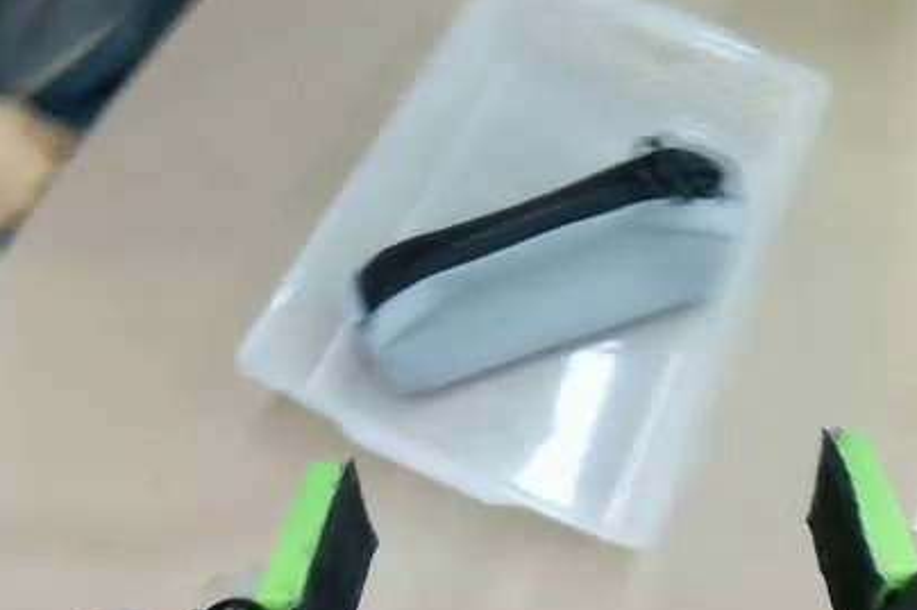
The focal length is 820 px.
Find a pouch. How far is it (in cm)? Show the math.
Position in the image: (627, 243)
Edges: (365, 347), (739, 194)
Size in pixels = sqrt((739 - 365)**2 + (347 - 194)**2) = 404 px
Real size ~ 20.6 cm
Distance from the camera = focal length * real size / size in pixels = 820 * 20.6 / 404 = 41.8 cm
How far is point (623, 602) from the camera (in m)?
0.400
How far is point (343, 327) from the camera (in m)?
0.460
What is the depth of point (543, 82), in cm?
54.3
